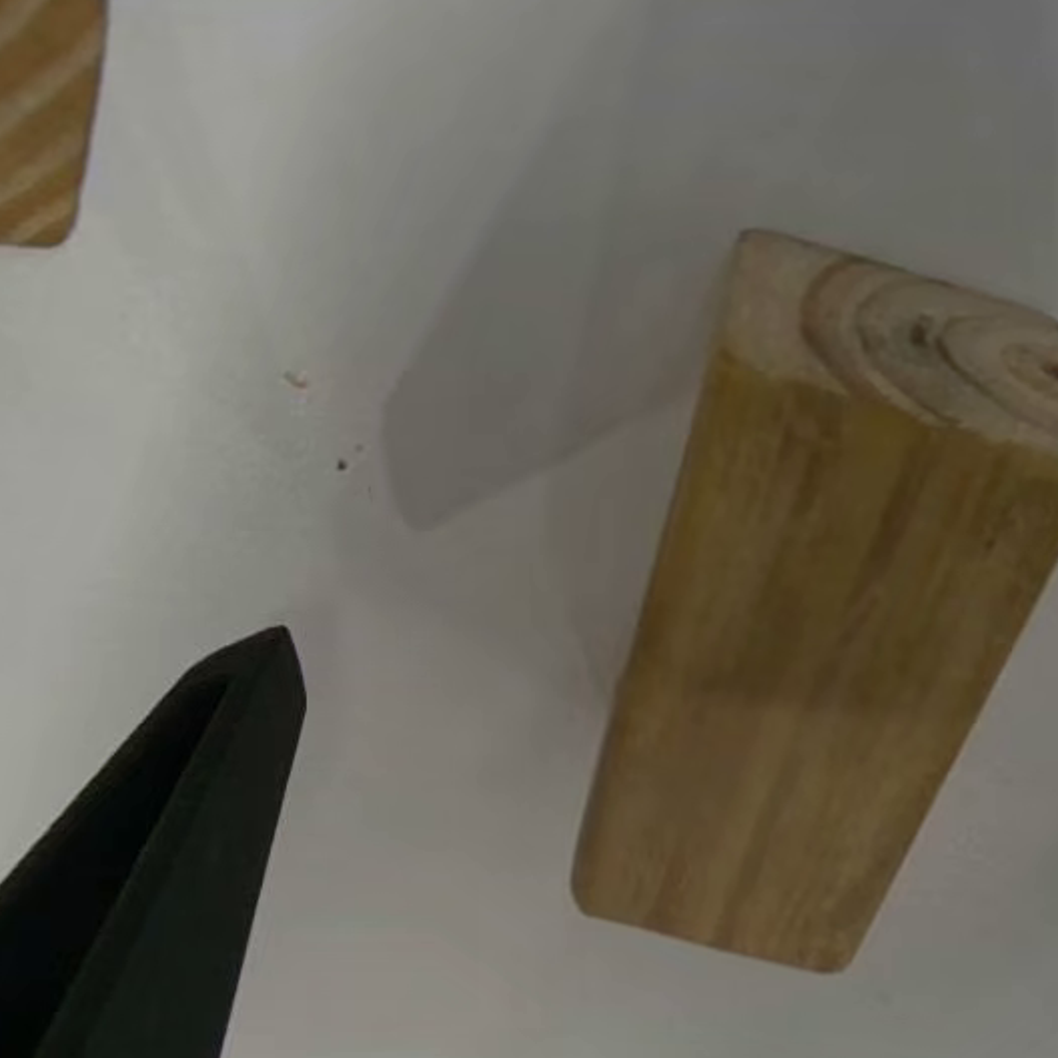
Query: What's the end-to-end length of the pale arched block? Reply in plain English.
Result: 65mm end to end.
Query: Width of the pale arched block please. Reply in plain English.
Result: Around 29mm across.
